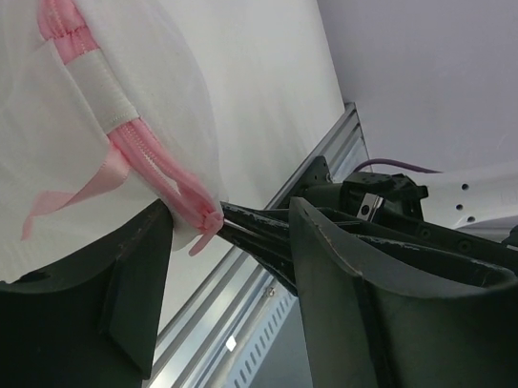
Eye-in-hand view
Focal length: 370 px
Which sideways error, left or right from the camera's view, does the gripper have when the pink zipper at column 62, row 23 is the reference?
right
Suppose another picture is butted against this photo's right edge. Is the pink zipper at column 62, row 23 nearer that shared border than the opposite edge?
no
